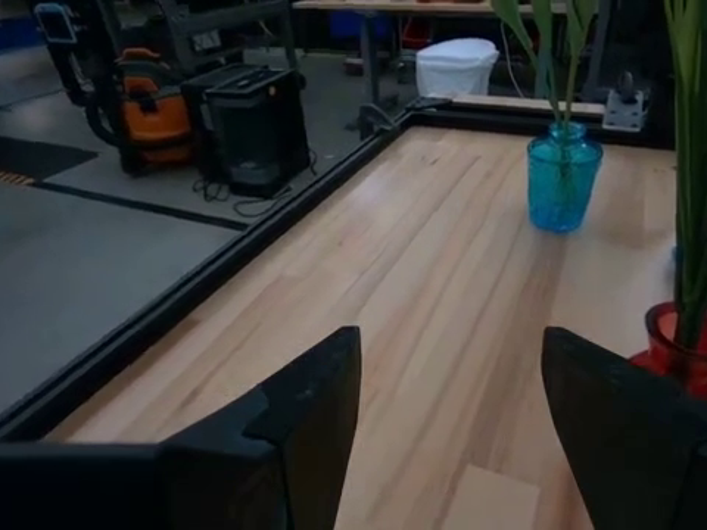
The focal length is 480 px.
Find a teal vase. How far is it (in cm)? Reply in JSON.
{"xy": [564, 156], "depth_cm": 43.6}
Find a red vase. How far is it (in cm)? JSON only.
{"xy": [672, 361], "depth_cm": 19.8}
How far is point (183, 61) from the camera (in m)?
2.905
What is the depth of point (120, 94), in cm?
247.8
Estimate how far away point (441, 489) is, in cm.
26.2
